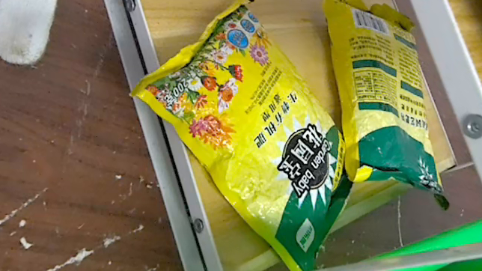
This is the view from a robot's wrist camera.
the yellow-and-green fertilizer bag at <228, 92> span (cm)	13.7
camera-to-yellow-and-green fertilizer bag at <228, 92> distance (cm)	28.3
